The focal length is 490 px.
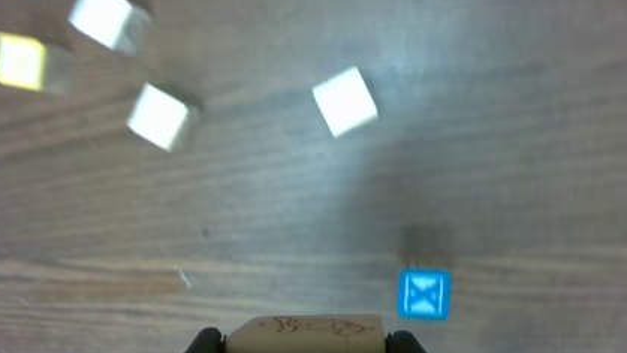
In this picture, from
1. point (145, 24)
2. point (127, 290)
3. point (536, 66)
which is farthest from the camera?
point (127, 290)

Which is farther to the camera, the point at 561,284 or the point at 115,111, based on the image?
the point at 115,111

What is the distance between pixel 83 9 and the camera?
0.998 ft

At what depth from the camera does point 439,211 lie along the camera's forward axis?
1.036ft

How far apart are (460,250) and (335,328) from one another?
0.247m

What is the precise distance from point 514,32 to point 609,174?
0.108 m

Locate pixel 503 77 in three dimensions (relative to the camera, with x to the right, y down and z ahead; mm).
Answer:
(120, -63, 303)

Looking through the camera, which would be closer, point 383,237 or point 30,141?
point 383,237

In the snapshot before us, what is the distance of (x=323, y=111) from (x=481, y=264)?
0.143 m

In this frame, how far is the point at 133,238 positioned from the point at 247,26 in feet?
0.551

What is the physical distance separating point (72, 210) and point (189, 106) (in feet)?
0.388

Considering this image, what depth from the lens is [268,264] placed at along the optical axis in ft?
1.097

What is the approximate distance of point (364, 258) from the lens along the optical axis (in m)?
0.325

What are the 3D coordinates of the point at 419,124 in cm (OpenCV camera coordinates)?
(6.9, -3.3, 31.3)

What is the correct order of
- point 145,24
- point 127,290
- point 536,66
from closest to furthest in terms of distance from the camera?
point 536,66 → point 145,24 → point 127,290

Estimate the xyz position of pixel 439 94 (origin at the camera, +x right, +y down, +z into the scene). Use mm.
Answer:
(81, -52, 310)

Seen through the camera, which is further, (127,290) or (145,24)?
(127,290)

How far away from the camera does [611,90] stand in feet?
0.969

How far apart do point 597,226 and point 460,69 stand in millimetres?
133

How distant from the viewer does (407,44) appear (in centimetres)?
30.9

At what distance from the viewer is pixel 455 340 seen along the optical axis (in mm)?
321

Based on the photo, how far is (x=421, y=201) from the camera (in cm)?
31.7

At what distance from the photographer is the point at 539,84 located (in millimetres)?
301
